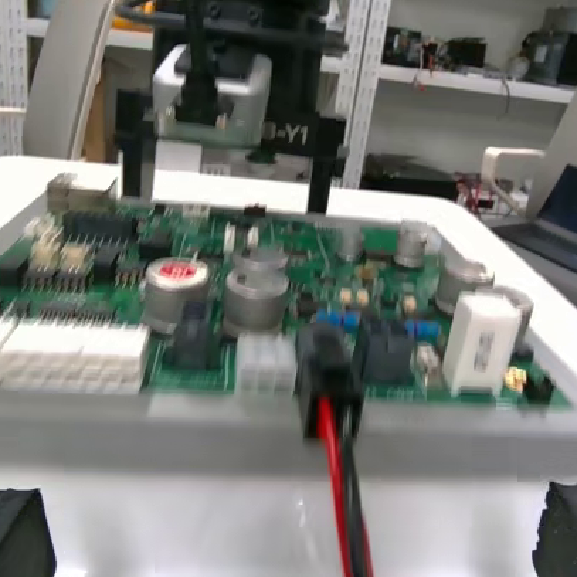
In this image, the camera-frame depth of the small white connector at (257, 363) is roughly 13.7 cm.
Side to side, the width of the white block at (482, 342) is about 1.6 cm.
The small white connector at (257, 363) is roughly 1.5 cm across.
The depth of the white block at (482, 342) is 14.5 cm.
